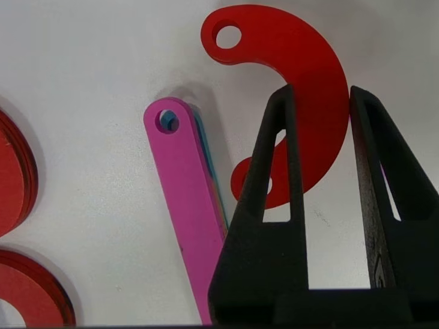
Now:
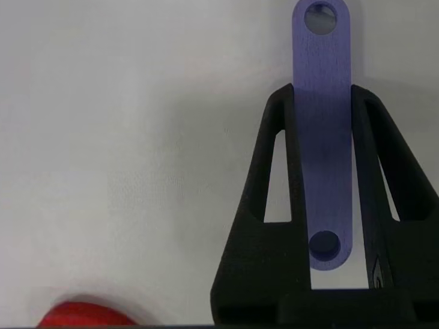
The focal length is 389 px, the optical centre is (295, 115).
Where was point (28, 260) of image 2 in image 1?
[198, 6]
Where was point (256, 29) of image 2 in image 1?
out of view
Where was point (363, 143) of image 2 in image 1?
on the gripper
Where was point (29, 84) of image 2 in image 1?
out of view
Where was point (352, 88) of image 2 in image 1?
on the gripper
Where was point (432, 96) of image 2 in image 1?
out of view
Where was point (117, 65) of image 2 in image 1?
out of view
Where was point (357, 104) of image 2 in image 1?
on the gripper
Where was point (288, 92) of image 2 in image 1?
on the gripper
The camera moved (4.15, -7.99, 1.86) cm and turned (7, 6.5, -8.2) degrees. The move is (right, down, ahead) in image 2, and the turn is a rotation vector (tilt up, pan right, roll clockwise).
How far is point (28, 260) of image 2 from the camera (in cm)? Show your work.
Same point in image 1: (198, 6)
Lens distortion: small
With the camera's turn undone = (198, 6) rotated by (-7, -6.5, 8.2) degrees = (167, 37)
Shift in y = 37 - 260 = -223 px
Pixels from centre = 37 - 115 = -78 px
Depth = (focal length × move down - pixels from centre × move ahead) / shift = (389 × (-7.99) - (-78) × 1.86) / (-223) = (-3108.11 - (-145.08)) / (-223) = -2963.03 / (-223) = 13.3 cm
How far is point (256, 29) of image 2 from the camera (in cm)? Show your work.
Same point in image 1: out of view, so can't triangulate
Depth by eye ≈ 12.3 cm
